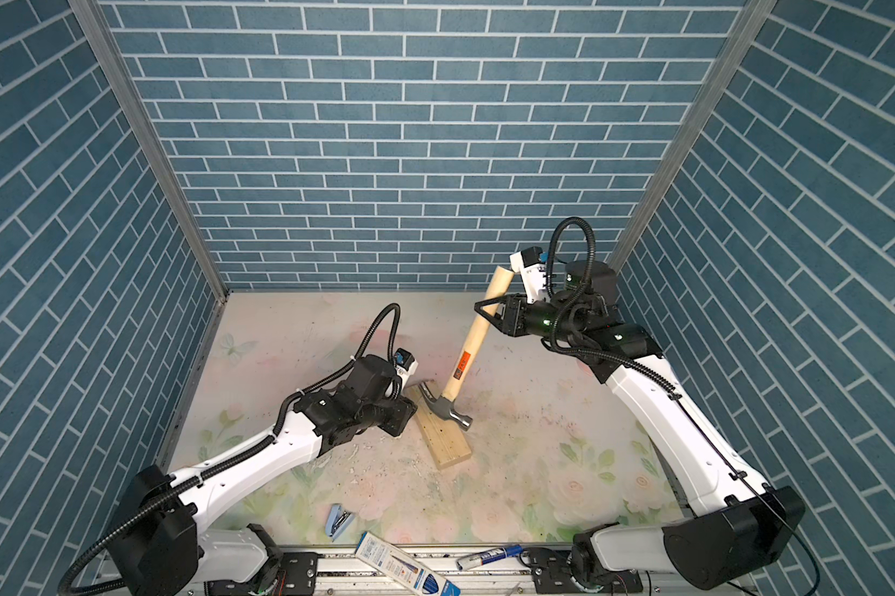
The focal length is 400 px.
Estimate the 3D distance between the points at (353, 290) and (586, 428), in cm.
76.6
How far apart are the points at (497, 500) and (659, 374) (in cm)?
48.3
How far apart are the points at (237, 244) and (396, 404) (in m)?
0.731
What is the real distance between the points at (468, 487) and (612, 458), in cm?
34.3
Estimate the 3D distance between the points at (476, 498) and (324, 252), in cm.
76.2
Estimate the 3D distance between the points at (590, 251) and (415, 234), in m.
0.642
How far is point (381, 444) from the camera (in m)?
0.923
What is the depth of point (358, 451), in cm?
91.2
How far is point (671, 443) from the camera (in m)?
0.462
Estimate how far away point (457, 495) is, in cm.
85.1
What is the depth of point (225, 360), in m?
1.076
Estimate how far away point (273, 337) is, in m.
1.123
